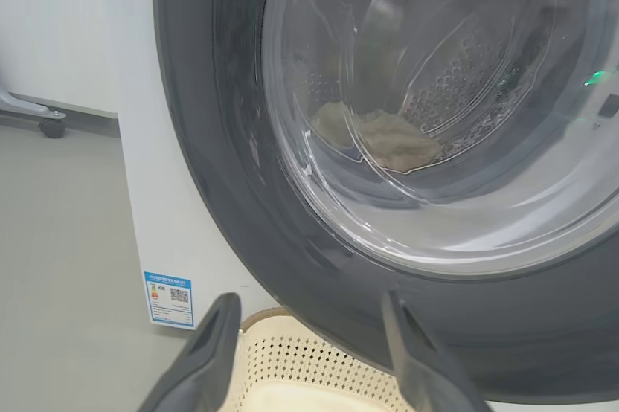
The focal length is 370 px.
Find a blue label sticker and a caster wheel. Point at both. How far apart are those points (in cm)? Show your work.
Blue label sticker: pixel (167, 288), depth ≈ 45.3 cm
Caster wheel: pixel (52, 125), depth ≈ 80.1 cm
Difference in the image plane ≈ 50.3 cm
Depth difference = 80.1 − 45.3 = 34.8 cm
Straight-line distance = √(difference in the image plane² + depth difference²) = √(50.3² + 34.8²) = 61.2 cm
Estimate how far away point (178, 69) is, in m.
0.26
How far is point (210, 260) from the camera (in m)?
0.43
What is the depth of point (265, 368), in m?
0.49
